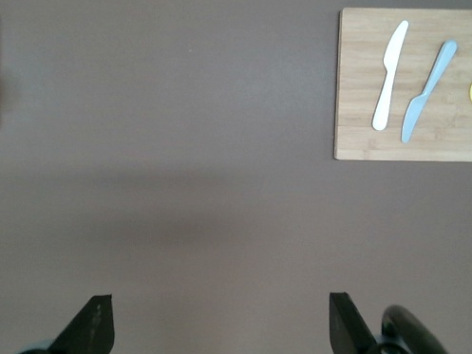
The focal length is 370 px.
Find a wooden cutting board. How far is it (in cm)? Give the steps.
Location: (453, 131)
Edge pixels: (439, 161), (442, 10)
Size in the image = sqrt((442 - 439)^2 + (161 - 10)^2) = 151 px
True size ≈ 24.0 cm
Distance = focal length * true size / size in the image = 370 * 24.0 / 151 = 58.8 cm
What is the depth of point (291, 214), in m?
0.62
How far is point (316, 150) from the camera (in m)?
0.61
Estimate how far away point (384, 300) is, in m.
0.64
